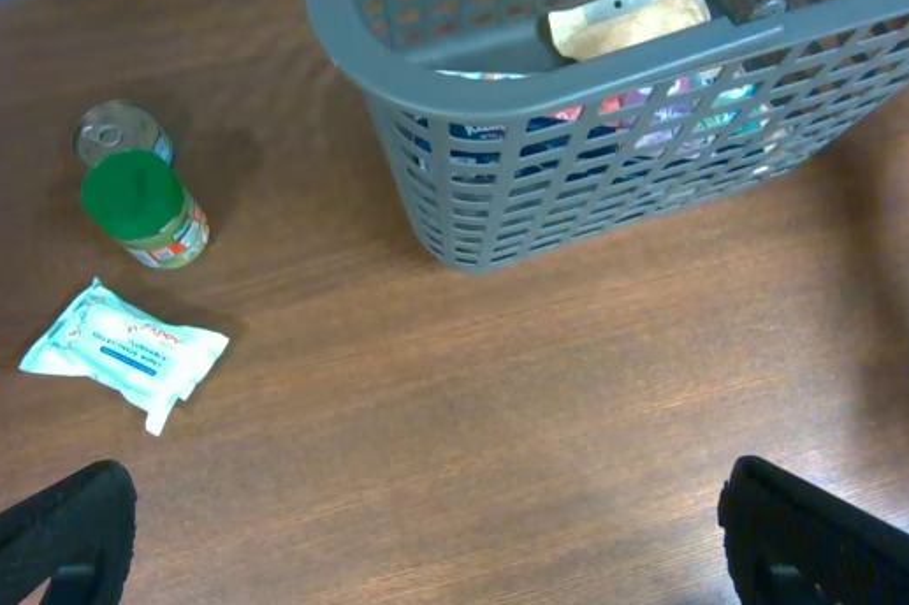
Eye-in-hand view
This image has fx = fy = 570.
Robot, how far forward along the tool axis is the container at (136, 199) from your fingertips (inches)?
Answer:
Around 13.0 in to go.
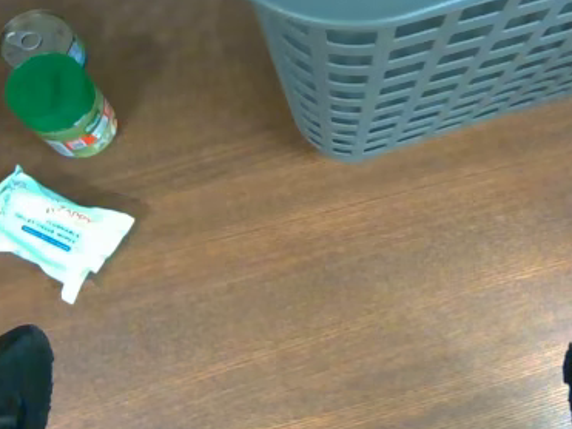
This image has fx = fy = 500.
Robot, how far forward along the tool axis is the container at (56, 99) from your fingertips (inches)?
Answer:
Around 12.9 in to go.
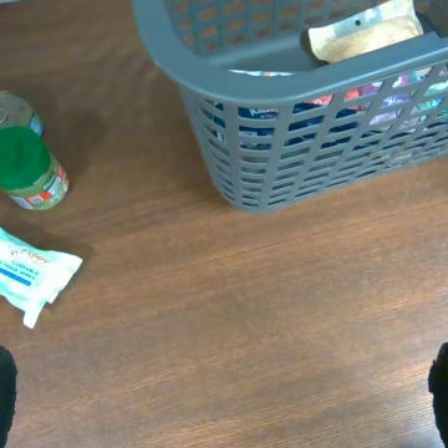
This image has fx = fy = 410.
Robot, how far forward along the tool axis is the container at (19, 163) from your fingertips (inches)?
Answer:
Around 12.9 in to go.
